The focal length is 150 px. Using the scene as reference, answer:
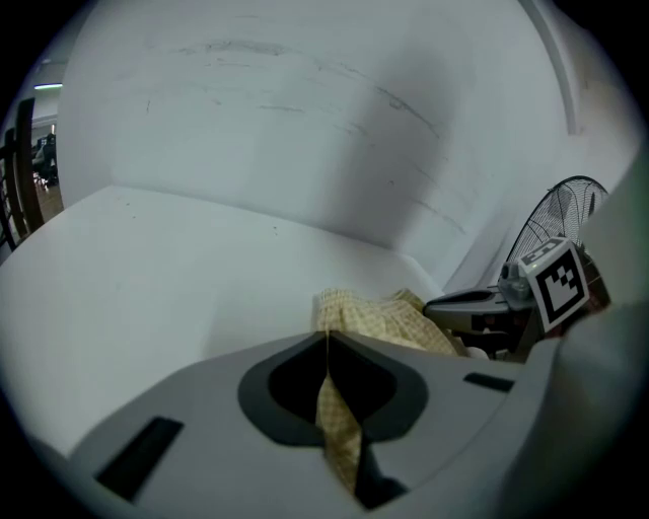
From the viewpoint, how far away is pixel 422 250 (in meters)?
0.392

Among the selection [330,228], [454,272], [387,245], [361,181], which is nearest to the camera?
[361,181]

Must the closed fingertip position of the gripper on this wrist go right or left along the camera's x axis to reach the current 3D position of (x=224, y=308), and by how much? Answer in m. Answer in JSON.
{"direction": "left", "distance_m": 0.108}

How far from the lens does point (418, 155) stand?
0.780 ft

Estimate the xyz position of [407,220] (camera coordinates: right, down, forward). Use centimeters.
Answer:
(19.0, -9.3, 32.5)

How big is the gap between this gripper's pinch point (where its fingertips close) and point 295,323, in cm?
6.0

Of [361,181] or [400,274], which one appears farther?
[400,274]

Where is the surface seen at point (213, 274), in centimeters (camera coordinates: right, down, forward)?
(-12.8, 1.6, 15.1)

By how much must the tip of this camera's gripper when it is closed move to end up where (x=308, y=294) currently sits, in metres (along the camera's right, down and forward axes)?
(-0.029, -0.010, 0.078)

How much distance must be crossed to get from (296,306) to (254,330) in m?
0.055

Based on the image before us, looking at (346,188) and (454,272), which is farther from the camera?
(454,272)

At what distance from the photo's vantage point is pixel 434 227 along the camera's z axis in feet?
1.146

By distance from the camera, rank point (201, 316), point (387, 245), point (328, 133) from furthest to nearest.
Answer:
point (387, 245) → point (328, 133) → point (201, 316)

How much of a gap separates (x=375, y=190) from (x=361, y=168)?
0.051 meters

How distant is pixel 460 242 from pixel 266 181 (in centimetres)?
58.1

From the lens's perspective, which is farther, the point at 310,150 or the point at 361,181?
the point at 361,181

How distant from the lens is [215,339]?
0.353 ft

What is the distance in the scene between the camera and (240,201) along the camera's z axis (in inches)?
9.76

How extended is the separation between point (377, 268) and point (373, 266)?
0.010 meters

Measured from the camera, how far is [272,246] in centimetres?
22.5

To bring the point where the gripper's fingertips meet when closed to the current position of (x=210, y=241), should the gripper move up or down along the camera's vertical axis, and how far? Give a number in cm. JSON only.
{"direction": "up", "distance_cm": 7.9}

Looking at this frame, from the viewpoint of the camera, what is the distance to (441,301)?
0.164 m

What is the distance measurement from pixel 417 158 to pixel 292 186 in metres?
0.249

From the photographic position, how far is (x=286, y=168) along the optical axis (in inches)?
9.05

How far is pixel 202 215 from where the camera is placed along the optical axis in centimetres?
20.9

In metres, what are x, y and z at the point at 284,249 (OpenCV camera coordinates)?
(-0.064, -0.016, 0.231)

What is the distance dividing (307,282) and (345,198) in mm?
176
